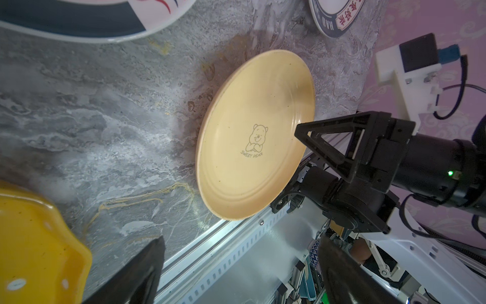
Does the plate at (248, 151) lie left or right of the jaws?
right
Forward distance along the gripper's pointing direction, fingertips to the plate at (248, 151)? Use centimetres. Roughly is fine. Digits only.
14
